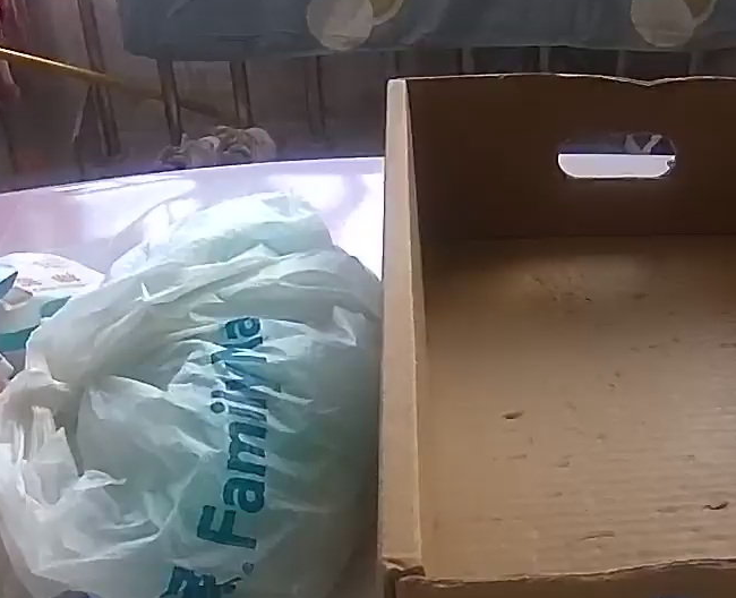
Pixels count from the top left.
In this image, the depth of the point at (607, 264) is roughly 54.8 cm.
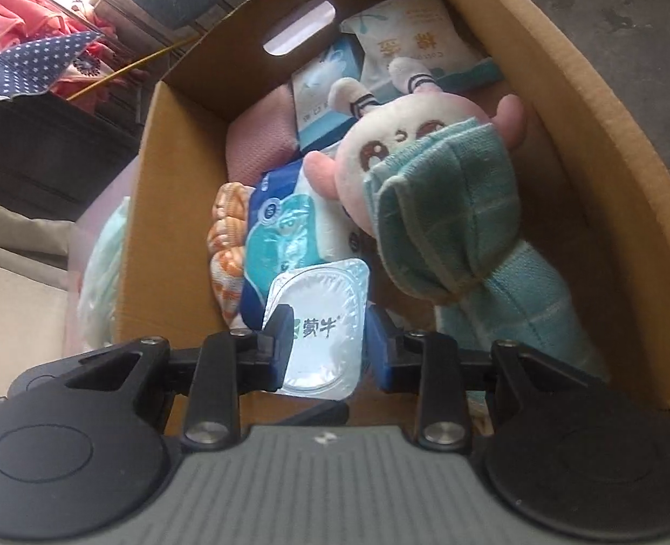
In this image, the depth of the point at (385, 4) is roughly 29.7 cm.
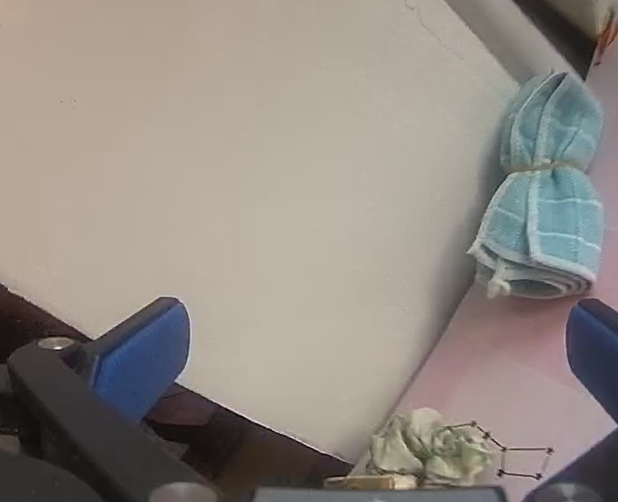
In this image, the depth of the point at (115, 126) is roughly 33.8 cm.
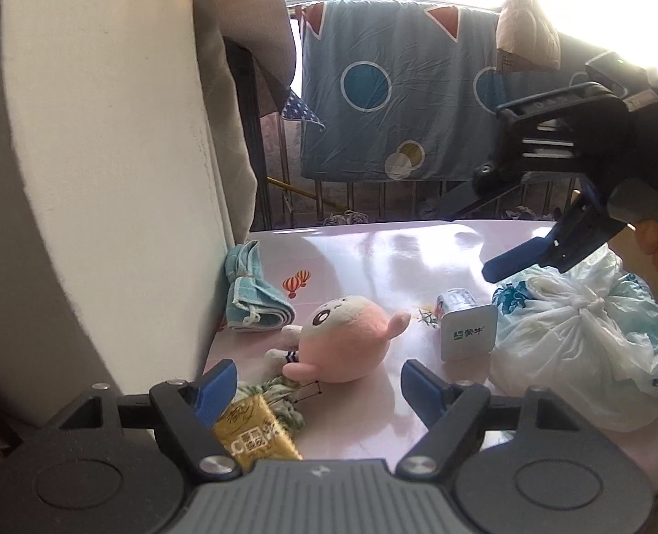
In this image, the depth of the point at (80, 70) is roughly 15.4 cm.
